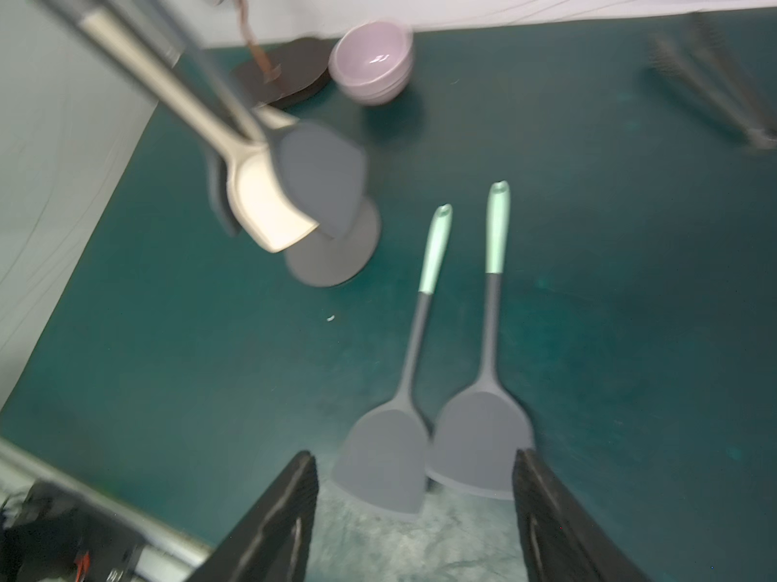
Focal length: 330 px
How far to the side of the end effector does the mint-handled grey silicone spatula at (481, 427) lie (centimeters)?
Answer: For the mint-handled grey silicone spatula at (481, 427): 6.7 cm right.
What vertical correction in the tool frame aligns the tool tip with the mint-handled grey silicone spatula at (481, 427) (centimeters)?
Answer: The gripper's vertical error to the mint-handled grey silicone spatula at (481, 427), expressed in its own frame, is 16.8 cm down.
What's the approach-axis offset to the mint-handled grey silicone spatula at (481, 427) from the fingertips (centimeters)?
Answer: 16.2 cm more.
